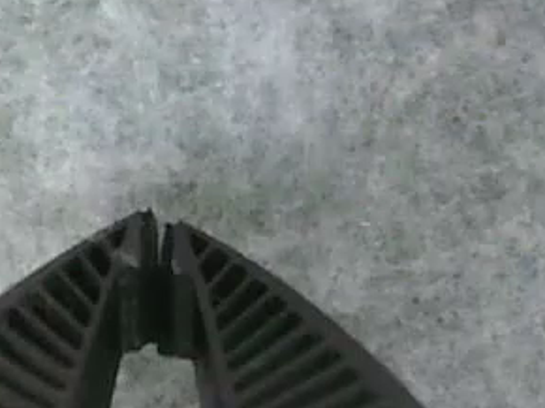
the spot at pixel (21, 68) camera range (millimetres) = 122
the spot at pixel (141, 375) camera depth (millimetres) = 125
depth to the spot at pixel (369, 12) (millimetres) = 127
